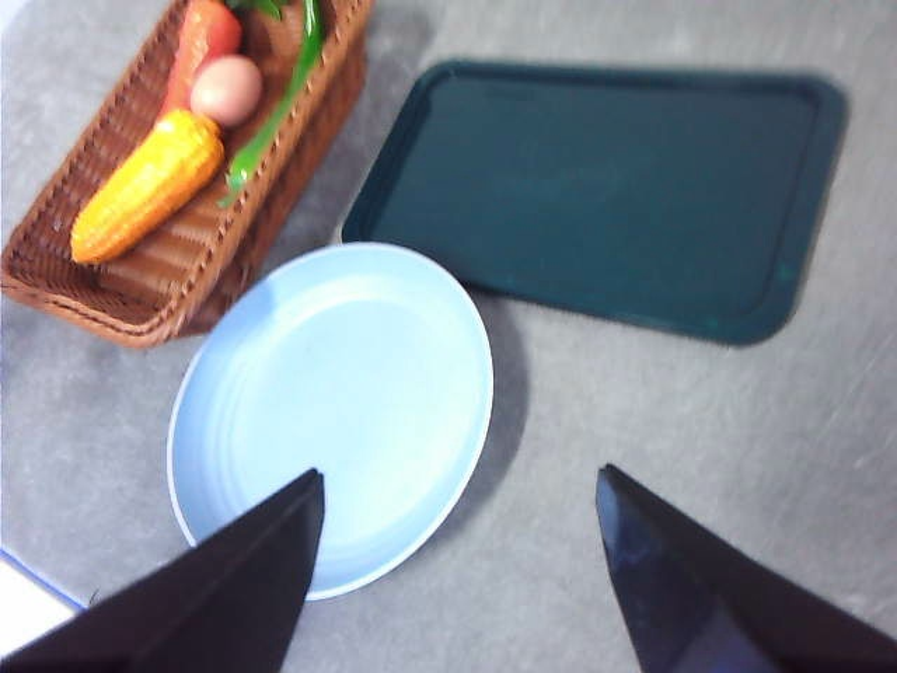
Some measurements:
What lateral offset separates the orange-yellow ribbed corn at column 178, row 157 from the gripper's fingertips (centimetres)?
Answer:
left by 19.3
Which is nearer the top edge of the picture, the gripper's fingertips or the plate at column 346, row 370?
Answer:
the plate at column 346, row 370
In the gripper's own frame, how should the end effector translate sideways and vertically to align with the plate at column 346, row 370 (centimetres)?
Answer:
left by 6.7; down by 8.4
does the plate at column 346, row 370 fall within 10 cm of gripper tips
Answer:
nope
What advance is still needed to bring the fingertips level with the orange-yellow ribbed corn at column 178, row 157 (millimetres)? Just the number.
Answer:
346
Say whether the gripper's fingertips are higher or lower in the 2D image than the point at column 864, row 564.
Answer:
higher
